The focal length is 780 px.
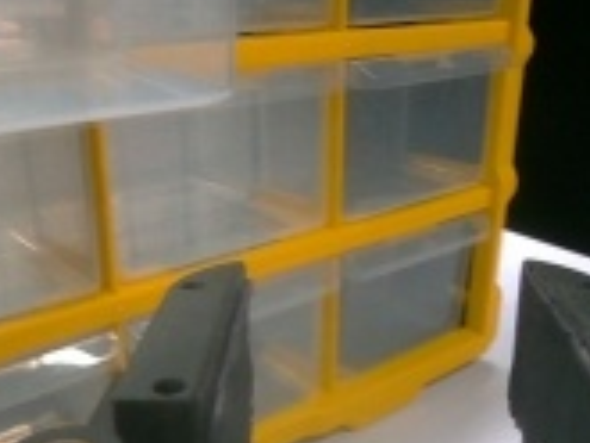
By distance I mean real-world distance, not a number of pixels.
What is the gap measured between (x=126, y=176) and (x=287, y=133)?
81 mm

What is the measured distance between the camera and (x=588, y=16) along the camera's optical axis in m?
1.32

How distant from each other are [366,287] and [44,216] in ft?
0.62

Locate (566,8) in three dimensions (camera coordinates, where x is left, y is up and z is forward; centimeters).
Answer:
(-46.7, 36.4, 134.9)

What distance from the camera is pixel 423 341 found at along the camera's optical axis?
0.47 m

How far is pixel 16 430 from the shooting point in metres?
0.31

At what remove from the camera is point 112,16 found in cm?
18.5

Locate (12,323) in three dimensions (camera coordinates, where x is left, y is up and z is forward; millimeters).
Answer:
(105, -38, 288)

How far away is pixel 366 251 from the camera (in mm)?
401

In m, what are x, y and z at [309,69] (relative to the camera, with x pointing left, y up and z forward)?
(-0.006, 0.066, 0.345)

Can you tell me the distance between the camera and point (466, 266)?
475 millimetres

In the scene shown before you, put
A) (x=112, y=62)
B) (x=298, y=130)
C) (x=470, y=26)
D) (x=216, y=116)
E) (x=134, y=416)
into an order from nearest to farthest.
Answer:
(x=134, y=416), (x=112, y=62), (x=216, y=116), (x=298, y=130), (x=470, y=26)

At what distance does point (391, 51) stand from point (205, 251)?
0.13 metres

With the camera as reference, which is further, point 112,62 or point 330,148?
point 330,148

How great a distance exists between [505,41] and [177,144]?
0.681 feet

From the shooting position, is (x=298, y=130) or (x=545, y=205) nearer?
(x=298, y=130)

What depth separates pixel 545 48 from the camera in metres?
1.39

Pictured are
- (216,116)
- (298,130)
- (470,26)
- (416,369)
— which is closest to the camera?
(216,116)

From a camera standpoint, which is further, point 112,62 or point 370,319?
point 370,319

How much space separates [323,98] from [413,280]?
137mm

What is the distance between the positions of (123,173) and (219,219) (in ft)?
0.18

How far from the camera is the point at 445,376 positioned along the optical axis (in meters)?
0.48

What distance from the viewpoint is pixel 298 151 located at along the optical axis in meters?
0.36
